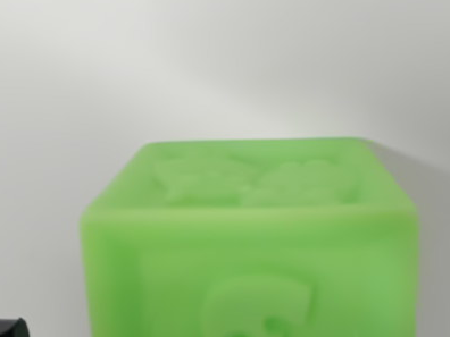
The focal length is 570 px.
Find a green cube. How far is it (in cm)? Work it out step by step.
Position in the image: (252, 263)
Edges: (89, 297), (415, 297)
Apparent span = 415 - 89 = 326 px
Real span ~ 5.3 cm
Distance = focal length * real span / apparent span = 570 * 5.3 / 326 = 9.3 cm
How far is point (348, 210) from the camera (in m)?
0.091
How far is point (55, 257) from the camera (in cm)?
14.5
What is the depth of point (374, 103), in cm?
13.4
